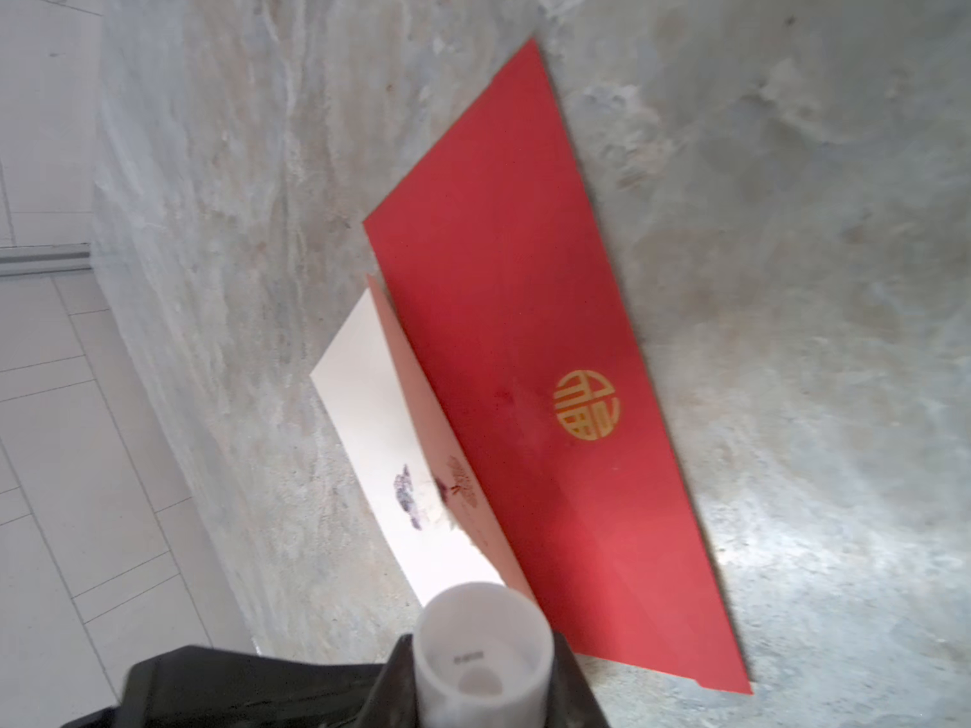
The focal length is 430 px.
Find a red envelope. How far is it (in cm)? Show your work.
Location: (481, 233)
Edges: (449, 130), (627, 663)
Size in the image = √((627 - 449)² + (663 - 130)²) = 562 px
Physical size ≈ 22.0 cm
Distance from the camera = focal length · physical size / size in the image = 430 · 22.0 / 562 = 16.8 cm
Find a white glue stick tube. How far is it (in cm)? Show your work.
Location: (464, 723)
Edges: (415, 675), (550, 675)
Size in the image = 550 - 415 = 135 px
Physical size ≈ 2.3 cm
Distance from the camera = focal length · physical size / size in the image = 430 · 2.3 / 135 = 7.3 cm
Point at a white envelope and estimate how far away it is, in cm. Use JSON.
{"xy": [374, 420], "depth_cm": 26.5}
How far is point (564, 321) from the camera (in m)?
0.159
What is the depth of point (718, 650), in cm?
15.7
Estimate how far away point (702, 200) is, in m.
0.123
